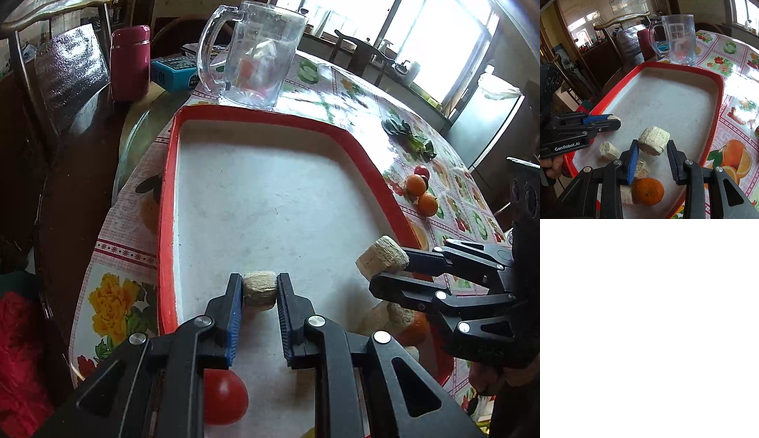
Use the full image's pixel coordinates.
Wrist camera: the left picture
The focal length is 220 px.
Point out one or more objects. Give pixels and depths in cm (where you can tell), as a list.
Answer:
- red flask (130, 62): 21.2 cm
- red-rimmed white tray (167, 211): 12.0 cm
- red tomato (224, 398): 7.1 cm
- glass mug (255, 53)
- chair (65, 74)

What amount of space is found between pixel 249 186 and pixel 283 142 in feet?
0.266

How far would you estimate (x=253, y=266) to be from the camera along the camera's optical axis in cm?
14.3

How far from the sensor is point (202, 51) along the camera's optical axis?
16.3 cm

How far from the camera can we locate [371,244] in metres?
0.189

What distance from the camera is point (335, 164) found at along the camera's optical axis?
24.3cm

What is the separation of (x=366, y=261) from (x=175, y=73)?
31.4 centimetres

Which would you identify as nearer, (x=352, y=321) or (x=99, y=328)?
(x=99, y=328)

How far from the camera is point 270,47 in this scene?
18.8cm

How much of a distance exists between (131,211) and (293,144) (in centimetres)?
17.9

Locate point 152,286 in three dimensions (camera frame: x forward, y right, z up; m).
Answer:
(0.116, -0.072, -0.042)

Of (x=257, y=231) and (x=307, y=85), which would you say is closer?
(x=257, y=231)

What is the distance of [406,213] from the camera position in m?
0.248

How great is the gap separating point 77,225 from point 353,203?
0.273 meters

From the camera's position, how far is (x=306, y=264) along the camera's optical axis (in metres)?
0.156

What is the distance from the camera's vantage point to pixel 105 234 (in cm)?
12.1

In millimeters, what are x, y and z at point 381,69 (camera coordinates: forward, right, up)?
(1118, 808, 1056)

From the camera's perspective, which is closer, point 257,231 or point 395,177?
point 257,231
